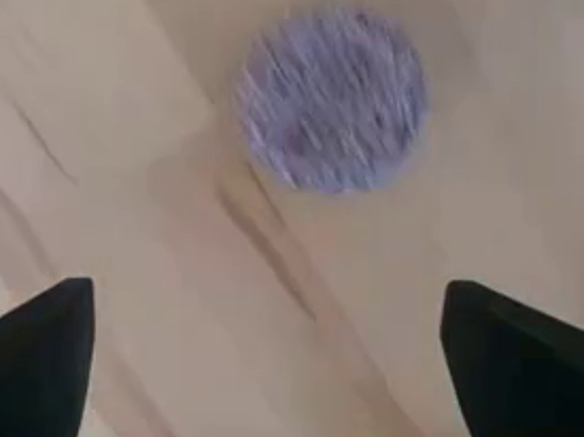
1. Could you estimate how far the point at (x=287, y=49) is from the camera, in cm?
23.1 cm
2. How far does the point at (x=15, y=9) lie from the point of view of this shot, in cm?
25.7 cm
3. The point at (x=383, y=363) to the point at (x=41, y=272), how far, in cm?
15.0 cm
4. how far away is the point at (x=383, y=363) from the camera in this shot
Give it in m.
0.297 m
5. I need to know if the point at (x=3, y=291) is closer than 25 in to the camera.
Yes
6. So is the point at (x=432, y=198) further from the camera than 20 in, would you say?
No
